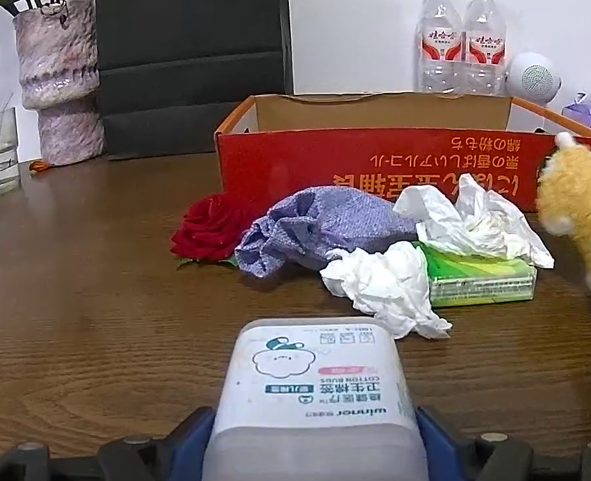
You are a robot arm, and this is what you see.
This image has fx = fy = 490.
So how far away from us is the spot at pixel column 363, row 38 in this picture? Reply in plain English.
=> I'd estimate 0.656 m.
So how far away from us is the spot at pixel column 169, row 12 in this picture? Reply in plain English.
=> I'd estimate 0.554 m.
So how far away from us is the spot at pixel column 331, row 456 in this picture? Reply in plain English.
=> I'd estimate 0.107 m.
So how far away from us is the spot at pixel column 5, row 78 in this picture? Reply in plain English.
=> I'd estimate 0.695 m.
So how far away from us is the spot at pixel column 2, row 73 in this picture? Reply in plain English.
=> I'd estimate 0.692 m.
